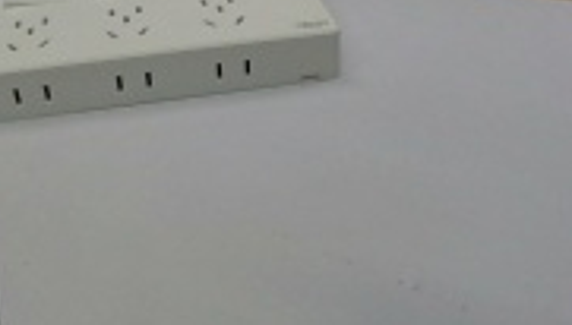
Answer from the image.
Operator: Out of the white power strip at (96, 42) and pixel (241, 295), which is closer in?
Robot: Pixel (241, 295), it seems.
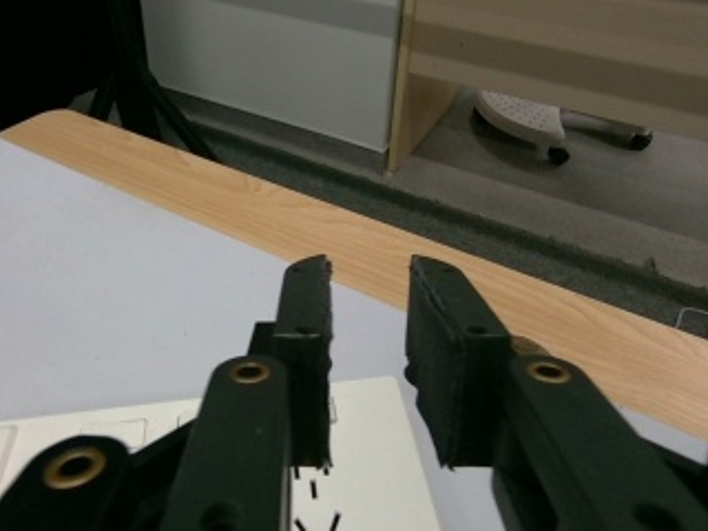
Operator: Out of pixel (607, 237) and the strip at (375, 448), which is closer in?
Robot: The strip at (375, 448), it seems.
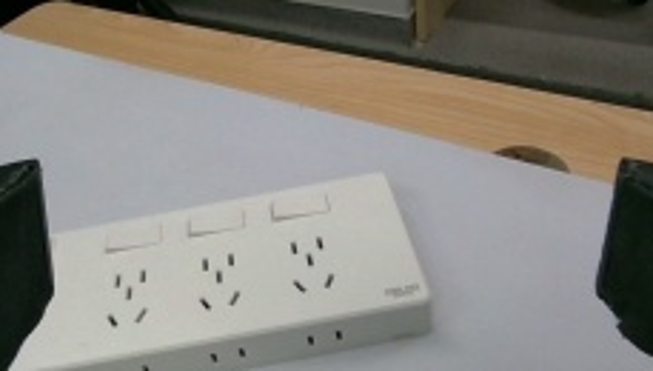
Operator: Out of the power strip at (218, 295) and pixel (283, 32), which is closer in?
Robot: The power strip at (218, 295), it seems.
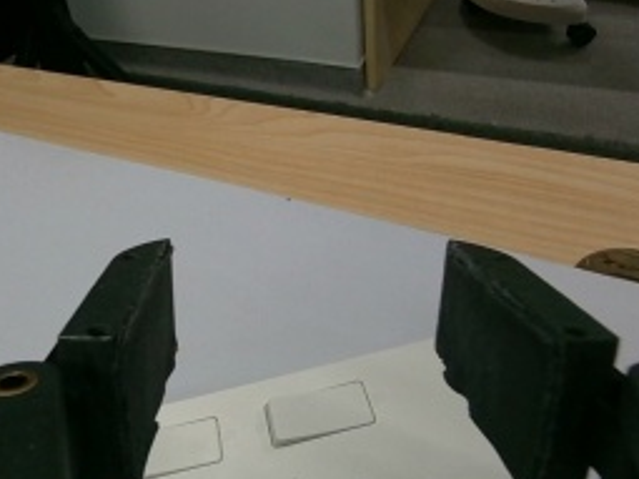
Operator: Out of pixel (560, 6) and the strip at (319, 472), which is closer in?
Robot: The strip at (319, 472), it seems.
